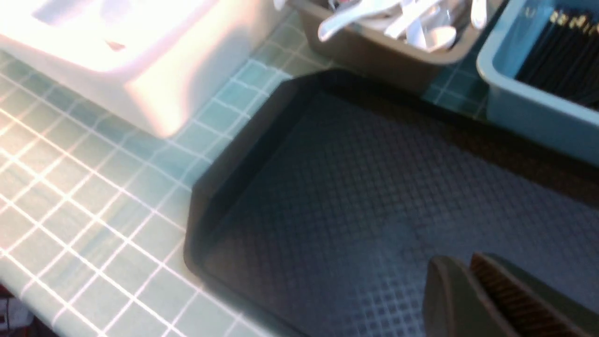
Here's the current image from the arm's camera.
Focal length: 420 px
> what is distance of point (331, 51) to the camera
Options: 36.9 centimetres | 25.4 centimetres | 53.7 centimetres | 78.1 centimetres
53.7 centimetres
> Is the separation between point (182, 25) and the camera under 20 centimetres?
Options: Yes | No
No
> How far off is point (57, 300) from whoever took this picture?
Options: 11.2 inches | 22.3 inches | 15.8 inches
15.8 inches
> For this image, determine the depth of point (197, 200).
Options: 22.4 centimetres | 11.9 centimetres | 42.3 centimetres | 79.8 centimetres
42.3 centimetres
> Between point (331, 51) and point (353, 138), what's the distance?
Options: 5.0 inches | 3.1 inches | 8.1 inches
5.0 inches
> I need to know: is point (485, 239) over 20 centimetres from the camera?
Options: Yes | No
Yes
